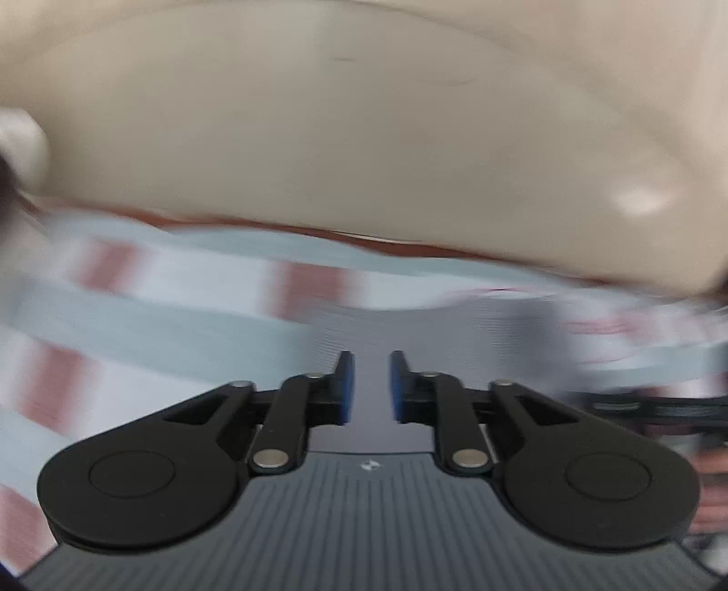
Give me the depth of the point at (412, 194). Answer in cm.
It's about 33.3 cm away.
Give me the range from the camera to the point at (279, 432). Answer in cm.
That's 7.5 cm.
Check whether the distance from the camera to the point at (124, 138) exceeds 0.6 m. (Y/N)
N
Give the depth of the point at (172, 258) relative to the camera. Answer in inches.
Roughly 11.3 in from the viewpoint.
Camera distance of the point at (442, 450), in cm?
Approximately 6.9 cm.
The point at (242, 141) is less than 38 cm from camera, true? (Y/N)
Y
